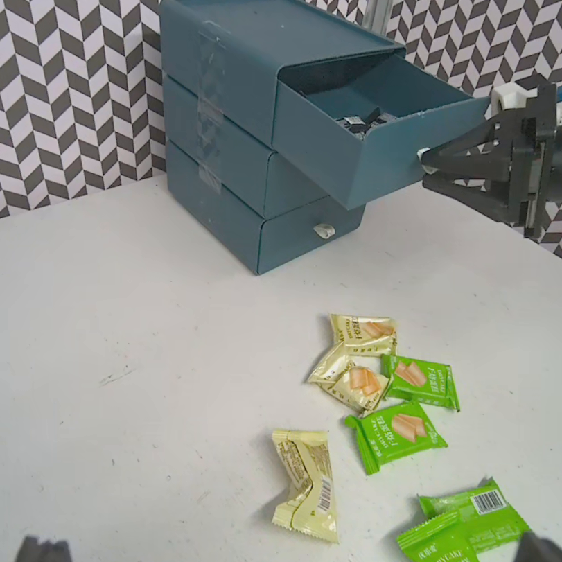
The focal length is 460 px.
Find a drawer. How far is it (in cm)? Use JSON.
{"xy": [251, 169], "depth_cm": 49.0}
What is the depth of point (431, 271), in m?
0.615
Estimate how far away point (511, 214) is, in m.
0.387
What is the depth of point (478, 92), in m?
0.766
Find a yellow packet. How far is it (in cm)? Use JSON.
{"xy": [306, 513], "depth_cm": 35.2}
